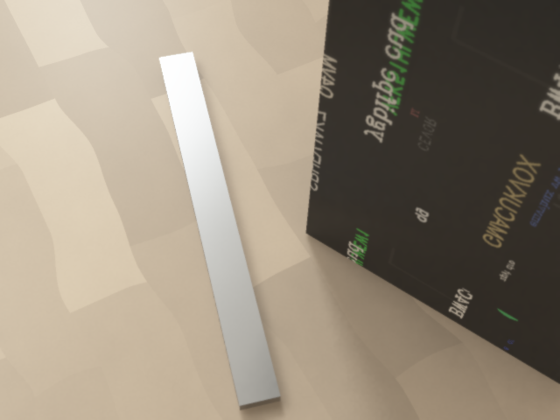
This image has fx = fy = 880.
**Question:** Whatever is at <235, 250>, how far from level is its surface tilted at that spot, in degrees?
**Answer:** 0°

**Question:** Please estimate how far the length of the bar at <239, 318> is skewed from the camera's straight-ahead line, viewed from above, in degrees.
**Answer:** 16°

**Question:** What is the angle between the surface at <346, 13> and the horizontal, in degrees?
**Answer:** 90°

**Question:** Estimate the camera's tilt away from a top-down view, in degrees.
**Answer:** 31°

